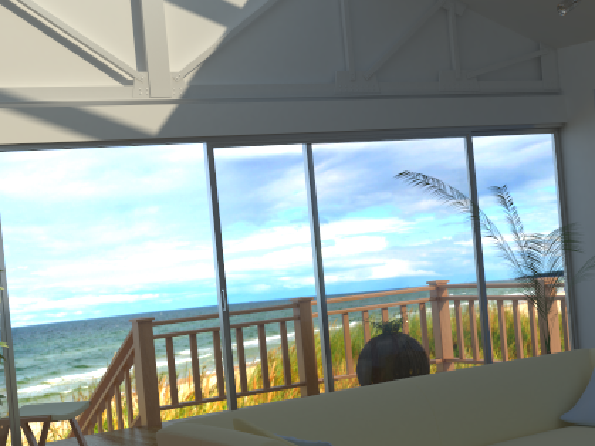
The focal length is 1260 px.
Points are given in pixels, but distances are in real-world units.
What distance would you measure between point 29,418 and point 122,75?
210 centimetres

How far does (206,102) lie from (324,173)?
0.92m

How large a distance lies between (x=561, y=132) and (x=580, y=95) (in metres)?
0.34

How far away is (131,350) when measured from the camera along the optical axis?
9.88 metres

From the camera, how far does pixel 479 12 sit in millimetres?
8953

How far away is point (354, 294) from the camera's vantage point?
8.31 meters

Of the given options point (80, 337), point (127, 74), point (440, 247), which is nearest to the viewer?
point (127, 74)

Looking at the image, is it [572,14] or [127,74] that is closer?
[127,74]

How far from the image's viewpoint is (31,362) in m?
13.9

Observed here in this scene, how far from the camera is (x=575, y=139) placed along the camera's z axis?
9.17 metres

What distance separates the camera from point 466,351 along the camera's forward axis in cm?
875

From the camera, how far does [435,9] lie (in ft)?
28.6

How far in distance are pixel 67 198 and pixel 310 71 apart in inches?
254

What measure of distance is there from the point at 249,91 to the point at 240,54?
0.25 m

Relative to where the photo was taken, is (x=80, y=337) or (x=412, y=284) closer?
(x=412, y=284)

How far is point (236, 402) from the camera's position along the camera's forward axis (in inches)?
309

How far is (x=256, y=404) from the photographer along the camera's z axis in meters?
7.92

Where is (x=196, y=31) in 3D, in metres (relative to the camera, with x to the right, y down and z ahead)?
(-0.61, -1.18, 7.89)

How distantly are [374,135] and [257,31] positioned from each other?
1.05 metres

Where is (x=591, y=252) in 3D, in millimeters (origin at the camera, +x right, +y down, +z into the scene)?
(2160, 214, 9104)

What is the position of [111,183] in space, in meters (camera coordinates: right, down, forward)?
(-2.05, -0.43, 14.28)

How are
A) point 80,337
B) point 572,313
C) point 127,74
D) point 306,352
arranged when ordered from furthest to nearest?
point 80,337 > point 572,313 > point 306,352 > point 127,74
